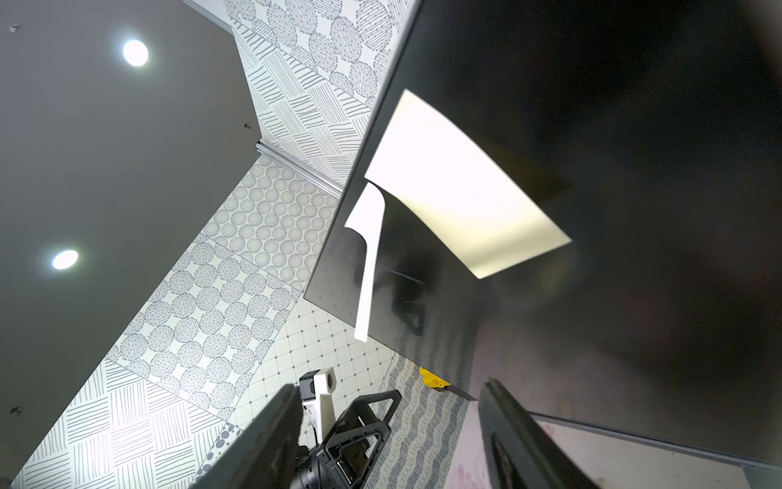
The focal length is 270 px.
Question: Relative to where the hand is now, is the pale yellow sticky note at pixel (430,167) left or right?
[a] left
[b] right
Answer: [b] right

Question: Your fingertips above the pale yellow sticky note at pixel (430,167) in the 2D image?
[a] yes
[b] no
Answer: [b] no

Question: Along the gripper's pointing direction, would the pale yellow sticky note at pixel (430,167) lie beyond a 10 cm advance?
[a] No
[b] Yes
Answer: [a] No

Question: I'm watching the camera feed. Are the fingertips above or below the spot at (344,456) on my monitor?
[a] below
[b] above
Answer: [b] above

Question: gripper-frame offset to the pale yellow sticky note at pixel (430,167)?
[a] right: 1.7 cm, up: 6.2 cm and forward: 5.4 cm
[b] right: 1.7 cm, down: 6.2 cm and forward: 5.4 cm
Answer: [a] right: 1.7 cm, up: 6.2 cm and forward: 5.4 cm

